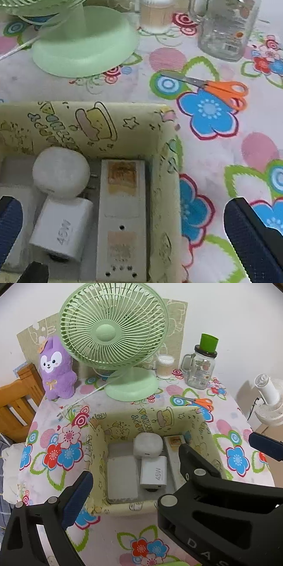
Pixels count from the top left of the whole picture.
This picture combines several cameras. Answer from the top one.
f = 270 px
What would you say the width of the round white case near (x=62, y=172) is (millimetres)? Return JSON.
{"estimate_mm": 55}
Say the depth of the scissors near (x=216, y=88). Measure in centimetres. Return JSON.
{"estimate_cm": 35.5}
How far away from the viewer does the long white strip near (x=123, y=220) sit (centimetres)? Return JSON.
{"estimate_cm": 23.3}
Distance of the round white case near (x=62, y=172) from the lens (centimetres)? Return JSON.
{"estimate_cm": 23.4}
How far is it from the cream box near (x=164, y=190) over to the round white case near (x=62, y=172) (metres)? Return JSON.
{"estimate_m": 0.097}
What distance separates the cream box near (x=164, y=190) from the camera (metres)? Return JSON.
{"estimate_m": 0.187}
